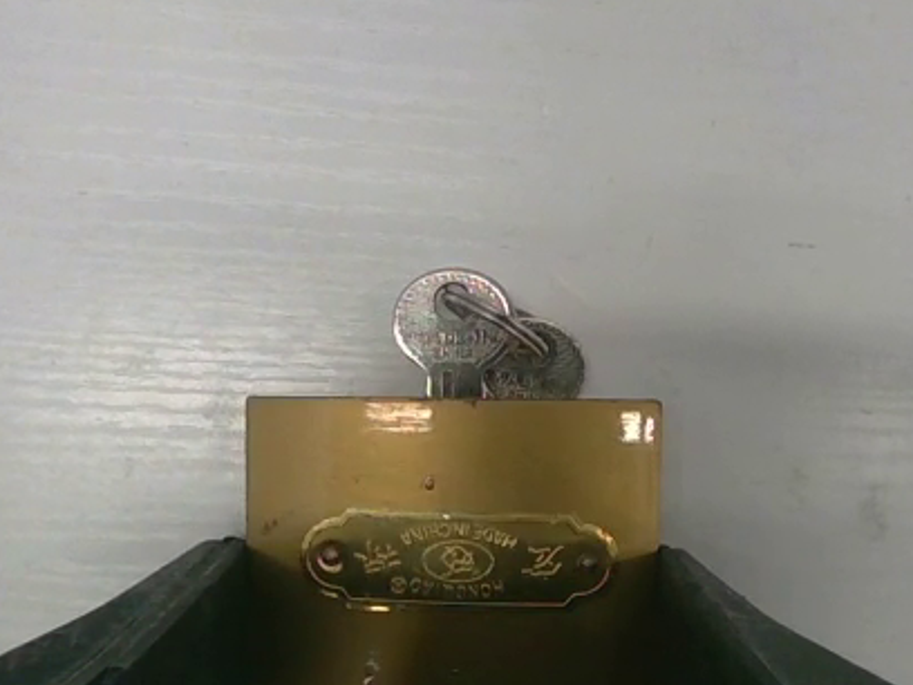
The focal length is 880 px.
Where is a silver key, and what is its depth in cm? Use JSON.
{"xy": [455, 348], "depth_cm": 15.1}
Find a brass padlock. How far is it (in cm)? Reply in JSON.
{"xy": [455, 549], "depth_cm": 12.7}
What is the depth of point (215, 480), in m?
0.15
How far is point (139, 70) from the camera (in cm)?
14.9
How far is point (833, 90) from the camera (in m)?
0.16
